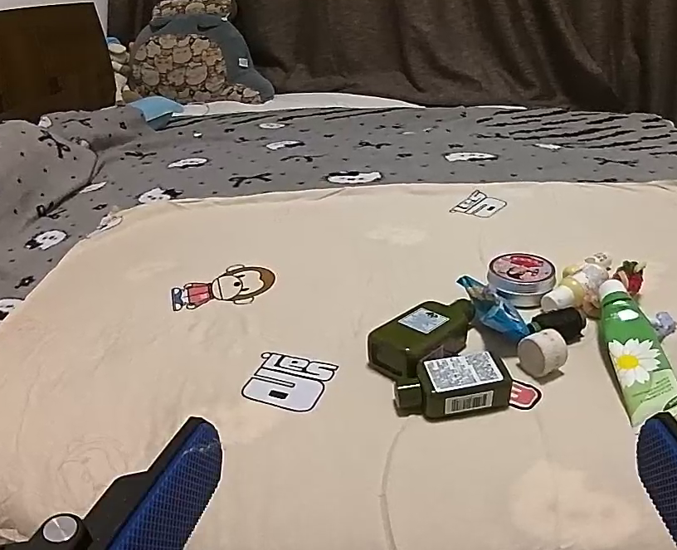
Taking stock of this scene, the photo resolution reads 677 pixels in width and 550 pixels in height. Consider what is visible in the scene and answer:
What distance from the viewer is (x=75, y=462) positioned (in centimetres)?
34.0

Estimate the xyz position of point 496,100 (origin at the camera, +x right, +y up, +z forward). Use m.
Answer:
(0.507, 0.581, 1.564)

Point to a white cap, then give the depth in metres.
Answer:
(543, 354), 0.360 metres

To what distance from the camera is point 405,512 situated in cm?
28.4

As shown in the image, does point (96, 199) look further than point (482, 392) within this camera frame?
Yes

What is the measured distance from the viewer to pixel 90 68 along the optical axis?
153.3 cm

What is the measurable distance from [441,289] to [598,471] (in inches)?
10.40

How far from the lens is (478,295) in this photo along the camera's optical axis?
1.425 ft

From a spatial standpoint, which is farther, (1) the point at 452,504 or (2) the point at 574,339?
(2) the point at 574,339

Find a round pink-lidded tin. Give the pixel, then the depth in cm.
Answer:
(522,275), 46.8 cm

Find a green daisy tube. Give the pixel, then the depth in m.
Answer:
(640,361), 0.337 m

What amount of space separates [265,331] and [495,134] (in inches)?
32.23

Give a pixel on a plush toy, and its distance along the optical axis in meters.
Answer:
[192,58], 1.666 meters

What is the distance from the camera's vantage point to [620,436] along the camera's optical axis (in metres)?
0.302

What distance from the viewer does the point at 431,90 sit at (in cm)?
164.0

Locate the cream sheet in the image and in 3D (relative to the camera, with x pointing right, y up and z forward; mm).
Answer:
(350, 489), at (4, -134, 302)

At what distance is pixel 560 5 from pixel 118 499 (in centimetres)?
180.7

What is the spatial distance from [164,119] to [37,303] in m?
1.026

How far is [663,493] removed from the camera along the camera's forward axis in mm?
84

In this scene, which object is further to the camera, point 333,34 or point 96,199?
point 333,34

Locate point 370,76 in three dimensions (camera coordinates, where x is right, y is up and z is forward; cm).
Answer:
(9.4, 69.5, 170.5)

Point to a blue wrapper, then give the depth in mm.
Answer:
(499, 315), 397 mm

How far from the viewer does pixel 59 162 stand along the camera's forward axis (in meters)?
0.954
